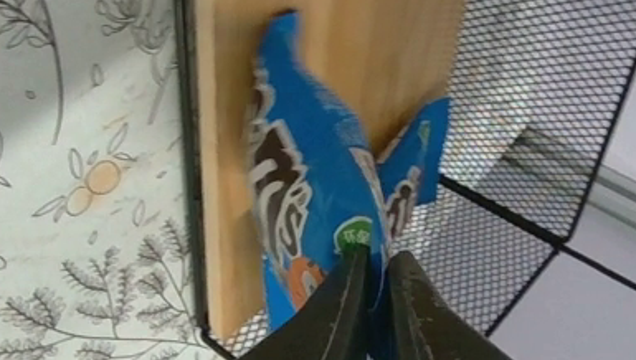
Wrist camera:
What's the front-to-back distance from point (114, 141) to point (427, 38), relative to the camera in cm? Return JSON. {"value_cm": 9}
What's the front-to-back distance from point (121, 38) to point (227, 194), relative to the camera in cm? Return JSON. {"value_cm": 5}
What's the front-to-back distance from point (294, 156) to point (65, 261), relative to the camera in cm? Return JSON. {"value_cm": 4}
